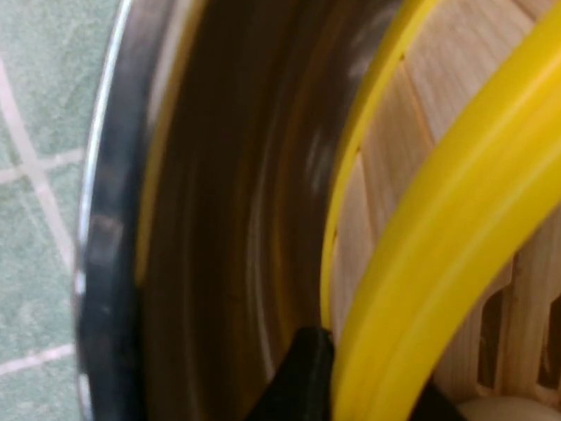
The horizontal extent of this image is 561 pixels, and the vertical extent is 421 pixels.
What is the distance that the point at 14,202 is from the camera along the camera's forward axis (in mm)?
152

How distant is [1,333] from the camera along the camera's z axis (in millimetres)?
163

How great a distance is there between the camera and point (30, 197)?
152 mm

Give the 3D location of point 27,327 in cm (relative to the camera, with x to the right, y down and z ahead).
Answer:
(-6.2, 2.9, 16.3)

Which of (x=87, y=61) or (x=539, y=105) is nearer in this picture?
(x=539, y=105)

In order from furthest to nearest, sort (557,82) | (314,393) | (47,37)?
(47,37), (314,393), (557,82)

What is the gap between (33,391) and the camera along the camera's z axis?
169 mm

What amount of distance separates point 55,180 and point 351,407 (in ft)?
0.325

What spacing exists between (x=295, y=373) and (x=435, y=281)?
0.037 metres

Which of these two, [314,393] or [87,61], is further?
[87,61]

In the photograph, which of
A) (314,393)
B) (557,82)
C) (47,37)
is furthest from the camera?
(47,37)

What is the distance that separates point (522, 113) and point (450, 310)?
0.073ft

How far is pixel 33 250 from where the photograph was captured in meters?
0.157

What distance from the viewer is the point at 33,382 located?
168mm

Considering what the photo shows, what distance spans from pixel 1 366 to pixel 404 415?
4.78 inches

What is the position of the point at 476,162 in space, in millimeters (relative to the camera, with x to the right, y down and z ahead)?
(19, -5, 61)

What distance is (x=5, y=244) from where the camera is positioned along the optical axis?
15.5cm

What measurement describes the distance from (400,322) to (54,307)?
11.6 cm

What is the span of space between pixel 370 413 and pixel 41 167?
0.103m

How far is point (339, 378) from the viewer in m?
0.081

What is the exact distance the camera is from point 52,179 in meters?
0.151

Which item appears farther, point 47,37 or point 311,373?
point 47,37

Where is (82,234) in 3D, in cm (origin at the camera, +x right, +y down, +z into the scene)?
(-4.6, 0.6, 15.4)
